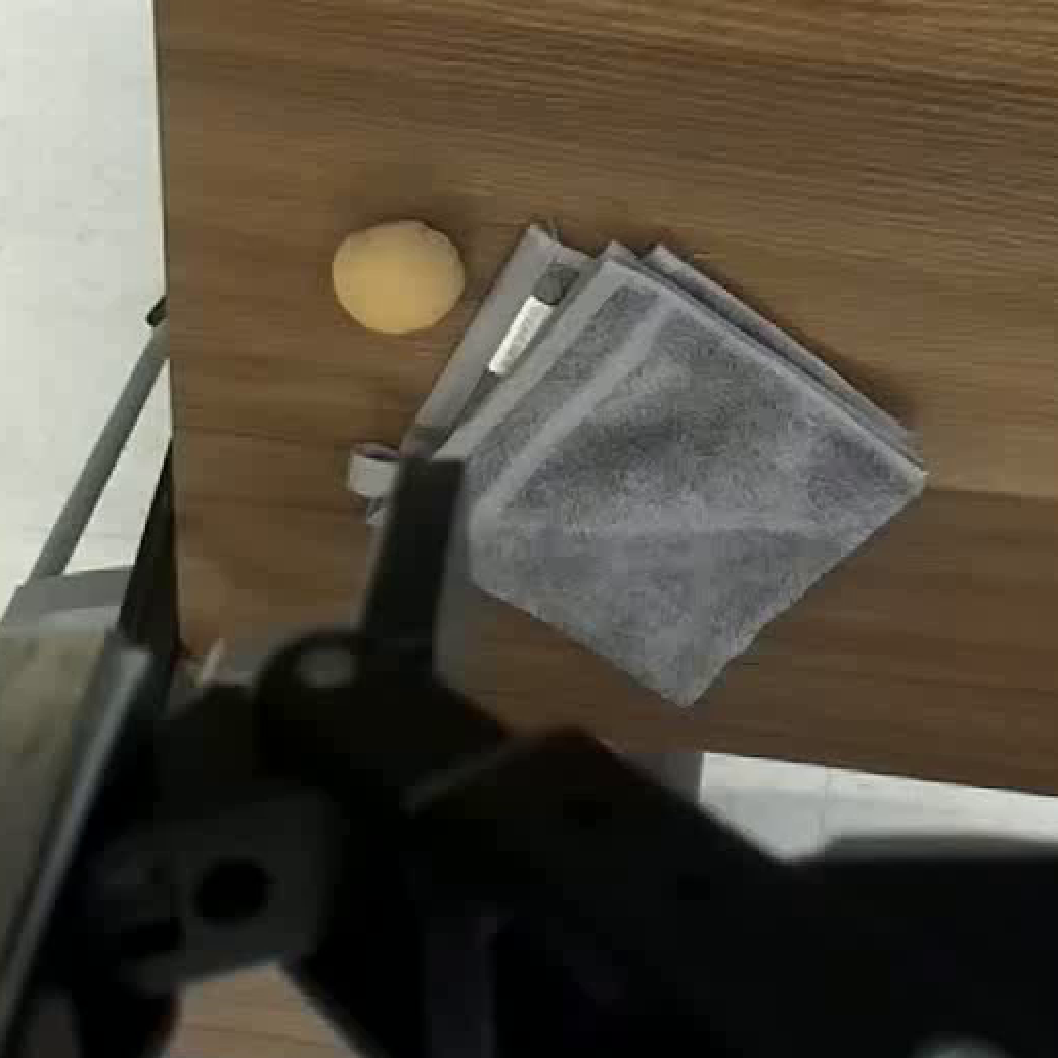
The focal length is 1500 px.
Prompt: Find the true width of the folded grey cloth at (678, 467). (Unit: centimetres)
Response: 16.5

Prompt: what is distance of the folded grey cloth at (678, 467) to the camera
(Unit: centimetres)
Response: 64.7

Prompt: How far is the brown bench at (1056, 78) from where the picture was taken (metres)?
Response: 0.558

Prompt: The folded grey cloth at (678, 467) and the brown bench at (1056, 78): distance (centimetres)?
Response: 22.3

